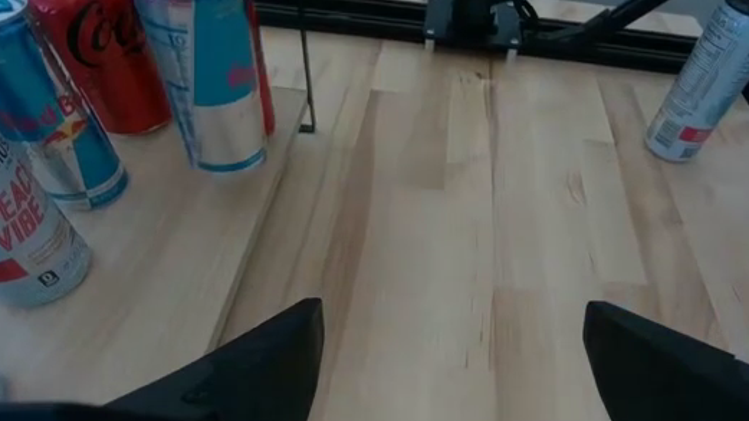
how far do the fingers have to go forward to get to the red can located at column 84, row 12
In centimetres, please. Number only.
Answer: 24.4
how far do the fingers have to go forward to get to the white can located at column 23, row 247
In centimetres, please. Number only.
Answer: 14.0
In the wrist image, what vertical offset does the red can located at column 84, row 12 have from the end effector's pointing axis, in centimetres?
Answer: up 9.7
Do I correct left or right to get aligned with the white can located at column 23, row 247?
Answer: left
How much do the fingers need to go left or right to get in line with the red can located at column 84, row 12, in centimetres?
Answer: left 23.8
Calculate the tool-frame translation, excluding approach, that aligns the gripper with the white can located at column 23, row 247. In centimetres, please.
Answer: left 23.1 / down 3.2
